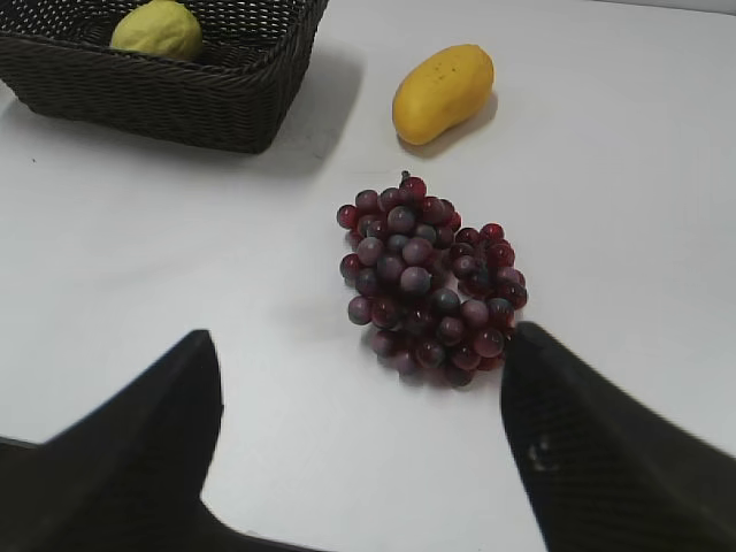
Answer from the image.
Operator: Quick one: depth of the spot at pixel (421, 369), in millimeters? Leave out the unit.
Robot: 346
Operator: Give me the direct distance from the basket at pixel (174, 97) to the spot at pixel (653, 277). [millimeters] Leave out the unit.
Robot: 371
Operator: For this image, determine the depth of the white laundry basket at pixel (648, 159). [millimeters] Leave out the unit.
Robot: Not in frame
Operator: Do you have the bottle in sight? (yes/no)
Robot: No
